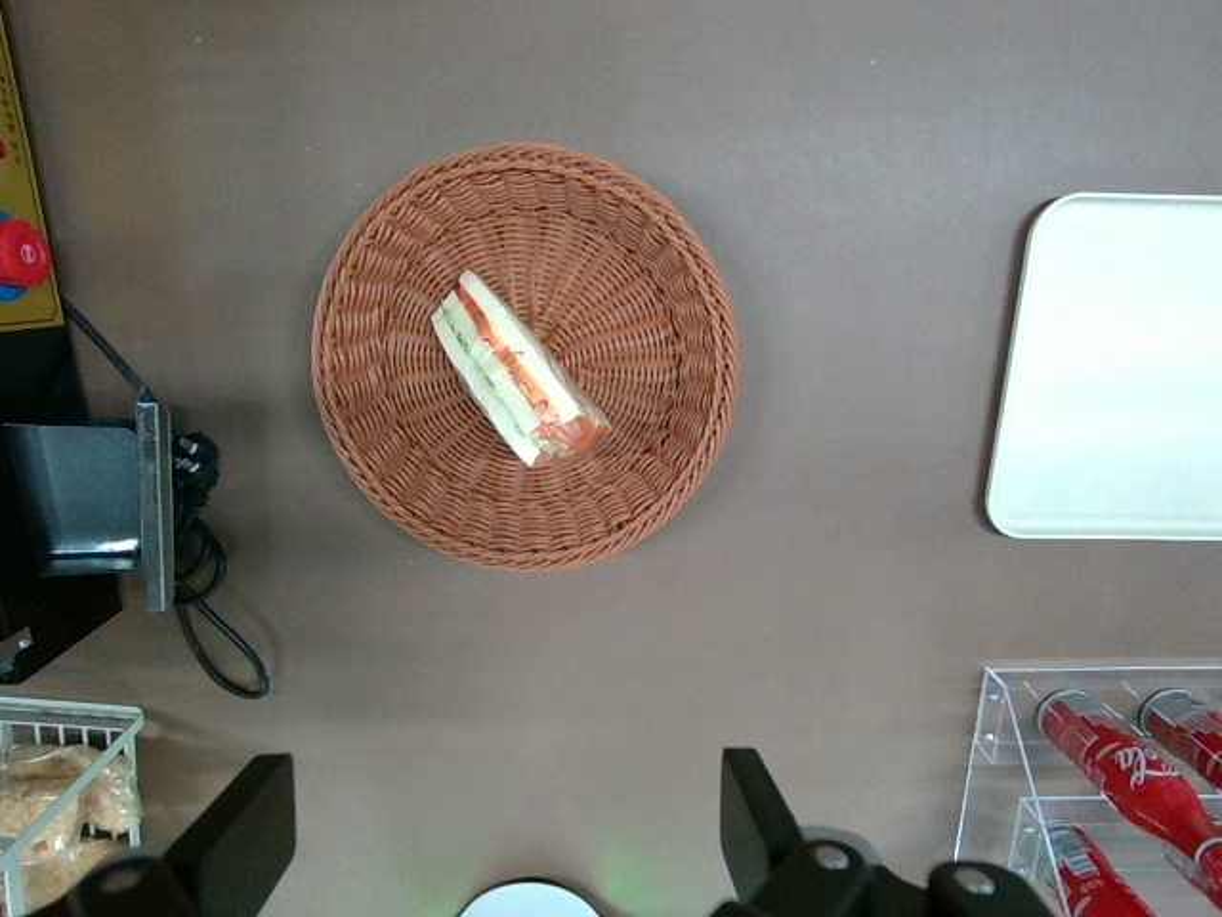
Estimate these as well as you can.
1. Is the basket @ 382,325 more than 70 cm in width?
no
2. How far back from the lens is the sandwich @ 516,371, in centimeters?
46.3 cm
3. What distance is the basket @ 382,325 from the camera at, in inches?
21.1 in
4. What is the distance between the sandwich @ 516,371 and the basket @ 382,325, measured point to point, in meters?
0.137 m
